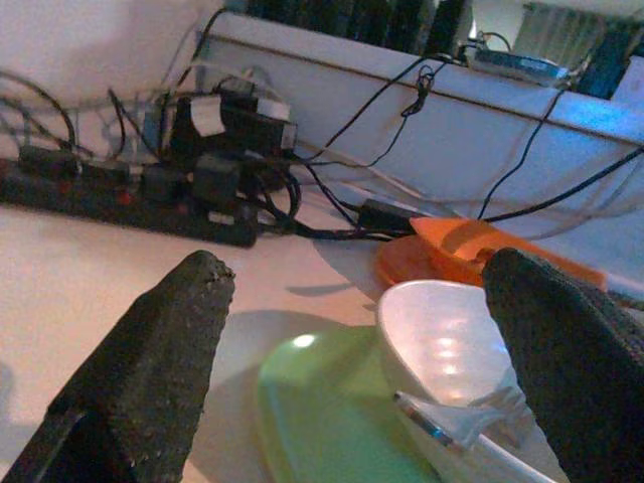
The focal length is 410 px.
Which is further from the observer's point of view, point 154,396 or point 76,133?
point 76,133

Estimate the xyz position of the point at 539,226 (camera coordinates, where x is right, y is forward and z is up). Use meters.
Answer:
(0.285, 0.539, 0.023)

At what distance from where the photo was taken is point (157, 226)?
38.5 centimetres

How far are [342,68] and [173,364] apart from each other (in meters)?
0.573

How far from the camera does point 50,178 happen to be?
1.190ft

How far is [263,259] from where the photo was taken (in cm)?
39.6

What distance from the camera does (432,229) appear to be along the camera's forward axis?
0.453 m

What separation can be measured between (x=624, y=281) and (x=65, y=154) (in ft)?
2.137

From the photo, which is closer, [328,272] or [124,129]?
[328,272]

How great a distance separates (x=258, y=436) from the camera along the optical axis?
20.8 cm

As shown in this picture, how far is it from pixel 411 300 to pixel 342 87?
425 millimetres

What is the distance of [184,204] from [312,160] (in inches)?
10.87

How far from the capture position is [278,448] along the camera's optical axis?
0.190 m

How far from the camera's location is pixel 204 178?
376mm

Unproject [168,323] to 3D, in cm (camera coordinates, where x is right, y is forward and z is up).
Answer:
(-2.6, 7.0, -1.4)

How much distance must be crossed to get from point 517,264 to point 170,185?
357 millimetres

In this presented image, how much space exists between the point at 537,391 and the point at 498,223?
52.1 cm

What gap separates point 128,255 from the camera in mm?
343

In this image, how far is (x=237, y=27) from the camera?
0.605 m

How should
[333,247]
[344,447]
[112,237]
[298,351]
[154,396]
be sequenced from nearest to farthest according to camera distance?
[154,396]
[344,447]
[298,351]
[112,237]
[333,247]

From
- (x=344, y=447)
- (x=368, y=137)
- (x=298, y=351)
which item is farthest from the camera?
(x=368, y=137)

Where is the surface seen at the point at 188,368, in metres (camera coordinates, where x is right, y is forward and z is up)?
(-0.024, 0.074, -0.023)
